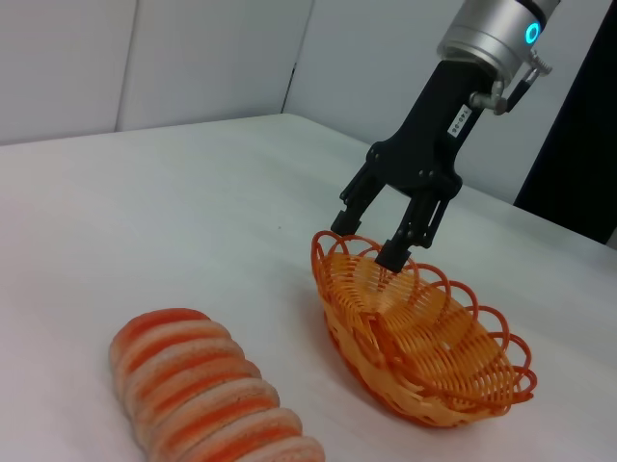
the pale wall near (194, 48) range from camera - 25.8 inches
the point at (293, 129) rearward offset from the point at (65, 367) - 22.1 inches
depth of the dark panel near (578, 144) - 34.5 inches
